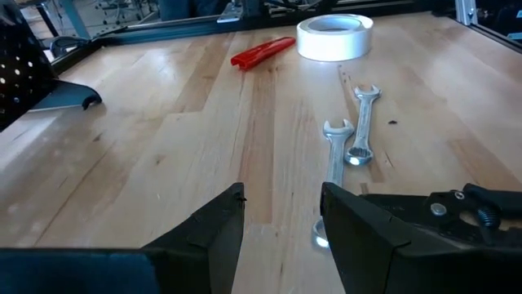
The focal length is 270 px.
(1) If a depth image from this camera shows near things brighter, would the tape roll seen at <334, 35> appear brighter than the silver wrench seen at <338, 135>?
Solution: no
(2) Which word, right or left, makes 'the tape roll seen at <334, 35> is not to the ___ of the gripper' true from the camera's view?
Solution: left
